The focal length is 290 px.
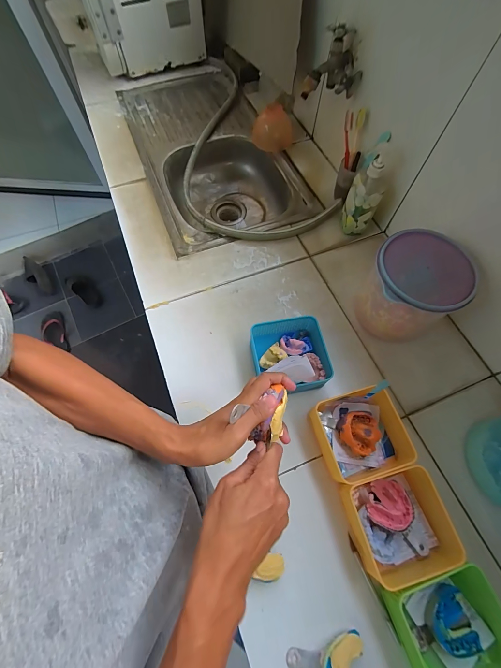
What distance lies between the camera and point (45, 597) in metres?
0.171

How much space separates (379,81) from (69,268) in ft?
5.649

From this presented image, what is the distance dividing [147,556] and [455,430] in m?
0.540

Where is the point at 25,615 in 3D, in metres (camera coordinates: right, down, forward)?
(-0.122, 0.152, 0.155)

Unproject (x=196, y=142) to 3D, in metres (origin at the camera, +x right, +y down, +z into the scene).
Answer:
(-0.157, -0.558, 0.837)

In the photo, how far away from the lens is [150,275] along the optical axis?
0.653 meters

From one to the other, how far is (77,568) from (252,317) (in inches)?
18.92

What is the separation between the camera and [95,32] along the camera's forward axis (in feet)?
2.857

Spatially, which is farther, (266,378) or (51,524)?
(266,378)

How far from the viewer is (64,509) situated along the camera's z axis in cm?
20.5

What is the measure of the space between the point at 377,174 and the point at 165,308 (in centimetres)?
52.6

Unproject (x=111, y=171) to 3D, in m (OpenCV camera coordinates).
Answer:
(-0.385, -0.450, 0.795)

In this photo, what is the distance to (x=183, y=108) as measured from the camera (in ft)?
2.943

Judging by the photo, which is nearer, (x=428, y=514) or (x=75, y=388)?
(x=75, y=388)

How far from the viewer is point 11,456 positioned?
0.176 m

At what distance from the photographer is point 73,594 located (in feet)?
0.628

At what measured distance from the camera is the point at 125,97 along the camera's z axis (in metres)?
0.941

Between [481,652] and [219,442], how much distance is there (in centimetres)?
48.0

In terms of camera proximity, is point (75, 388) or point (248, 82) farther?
point (248, 82)

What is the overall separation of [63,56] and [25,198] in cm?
101.7

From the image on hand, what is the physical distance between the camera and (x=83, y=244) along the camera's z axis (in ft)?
5.543

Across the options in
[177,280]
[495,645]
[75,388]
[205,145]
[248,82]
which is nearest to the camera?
[75,388]

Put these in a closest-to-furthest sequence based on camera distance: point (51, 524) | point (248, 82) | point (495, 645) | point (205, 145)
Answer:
point (51, 524) < point (495, 645) < point (205, 145) < point (248, 82)
